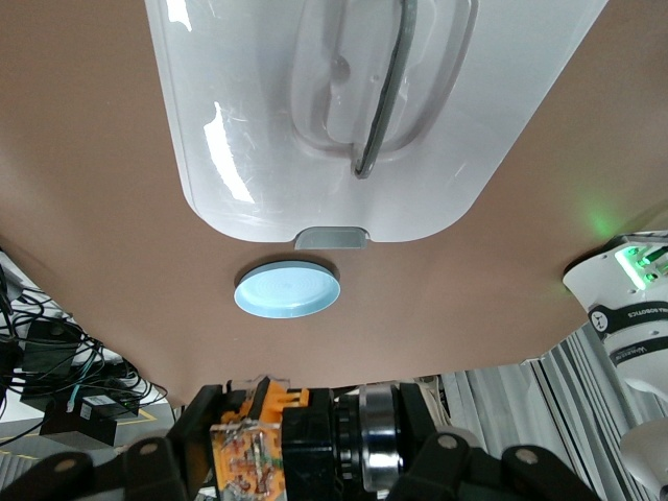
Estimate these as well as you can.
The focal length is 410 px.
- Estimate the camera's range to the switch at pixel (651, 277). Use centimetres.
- 69.4 cm
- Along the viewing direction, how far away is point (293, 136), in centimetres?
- 25.6 cm
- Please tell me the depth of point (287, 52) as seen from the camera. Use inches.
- 8.3 in
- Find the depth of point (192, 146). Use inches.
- 9.9 in
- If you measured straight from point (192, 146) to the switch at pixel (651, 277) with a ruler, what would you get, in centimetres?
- 78.4 cm
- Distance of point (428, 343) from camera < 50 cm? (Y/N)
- N
